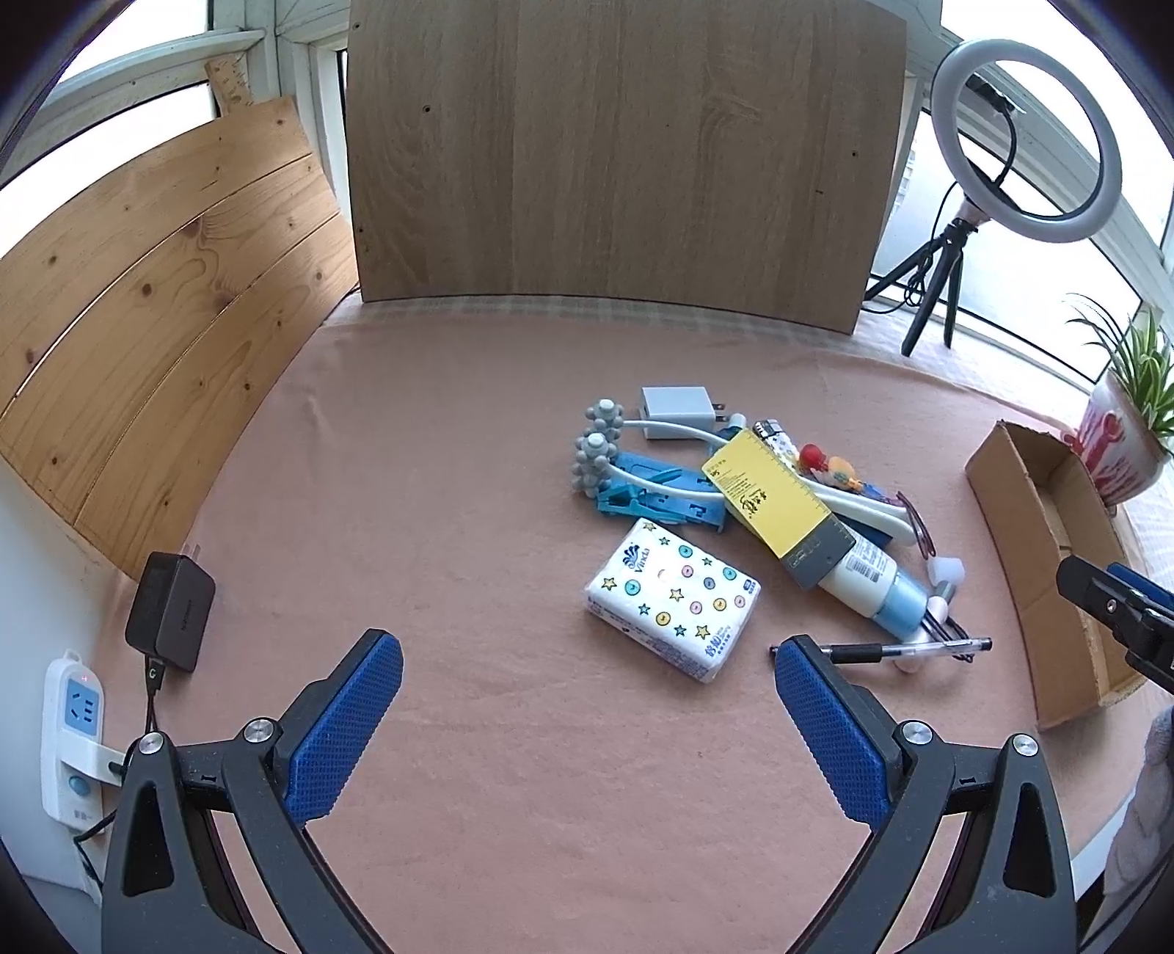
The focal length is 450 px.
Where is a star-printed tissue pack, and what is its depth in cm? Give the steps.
Pixel: (672, 596)
Edge pixels: (610, 557), (739, 638)
Size in pixels = sqrt((739 - 610)**2 + (638 - 557)**2) = 152 px
Real size ~ 7.4 cm
Distance = focal length * real size / size in pixels = 450 * 7.4 / 152 = 21.9 cm
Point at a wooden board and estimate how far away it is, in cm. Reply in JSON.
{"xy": [617, 155], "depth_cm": 32.2}
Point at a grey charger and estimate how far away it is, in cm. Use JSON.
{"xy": [676, 406], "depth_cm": 29.5}
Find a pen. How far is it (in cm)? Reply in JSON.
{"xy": [888, 648], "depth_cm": 19.7}
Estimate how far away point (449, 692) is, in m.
0.200
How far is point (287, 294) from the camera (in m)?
0.338
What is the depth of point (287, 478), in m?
0.271
